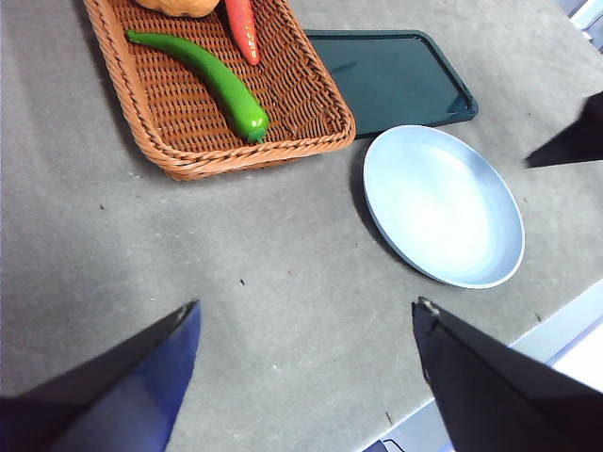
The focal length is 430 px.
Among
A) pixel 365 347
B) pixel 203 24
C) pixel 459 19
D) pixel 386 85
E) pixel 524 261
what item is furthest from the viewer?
pixel 459 19

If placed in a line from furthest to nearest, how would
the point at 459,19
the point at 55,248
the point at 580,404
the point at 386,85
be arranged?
the point at 459,19, the point at 386,85, the point at 55,248, the point at 580,404

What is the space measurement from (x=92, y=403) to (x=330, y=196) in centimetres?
36.1

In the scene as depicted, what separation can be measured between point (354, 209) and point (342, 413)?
0.192 meters

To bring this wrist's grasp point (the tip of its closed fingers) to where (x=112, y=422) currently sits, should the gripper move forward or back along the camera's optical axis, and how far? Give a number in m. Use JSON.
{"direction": "back", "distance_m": 0.051}

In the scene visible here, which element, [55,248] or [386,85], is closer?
[55,248]

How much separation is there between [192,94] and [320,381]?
11.19 inches

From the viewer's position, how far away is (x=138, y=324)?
0.305 meters

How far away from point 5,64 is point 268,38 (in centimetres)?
23.9

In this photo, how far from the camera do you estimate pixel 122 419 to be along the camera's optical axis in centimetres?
8.5

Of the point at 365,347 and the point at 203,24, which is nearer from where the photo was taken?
the point at 365,347

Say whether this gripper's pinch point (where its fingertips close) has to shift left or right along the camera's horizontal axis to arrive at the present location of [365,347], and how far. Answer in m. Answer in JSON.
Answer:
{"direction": "right", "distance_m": 0.048}

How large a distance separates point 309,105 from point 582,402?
38.5 centimetres

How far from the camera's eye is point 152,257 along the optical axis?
0.330 m

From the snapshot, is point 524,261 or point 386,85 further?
point 386,85

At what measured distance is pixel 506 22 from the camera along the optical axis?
0.778m

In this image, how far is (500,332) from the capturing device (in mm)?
429

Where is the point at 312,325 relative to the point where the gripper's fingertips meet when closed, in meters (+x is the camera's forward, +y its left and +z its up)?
(0.222, -0.003, -0.055)

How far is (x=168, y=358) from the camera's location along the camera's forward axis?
10.4 centimetres

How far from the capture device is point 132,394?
0.291 feet

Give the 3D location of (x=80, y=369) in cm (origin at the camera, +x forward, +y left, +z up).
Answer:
(8.8, 4.7, -2.9)

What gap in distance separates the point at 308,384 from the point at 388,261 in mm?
146

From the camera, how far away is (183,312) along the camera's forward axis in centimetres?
11.8

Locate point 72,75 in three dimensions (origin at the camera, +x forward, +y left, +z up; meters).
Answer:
(0.380, 0.209, 0.134)

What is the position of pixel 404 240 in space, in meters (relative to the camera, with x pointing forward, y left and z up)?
(0.433, -0.097, -0.014)

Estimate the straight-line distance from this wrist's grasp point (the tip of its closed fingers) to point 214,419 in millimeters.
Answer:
204

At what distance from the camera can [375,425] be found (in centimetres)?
33.5
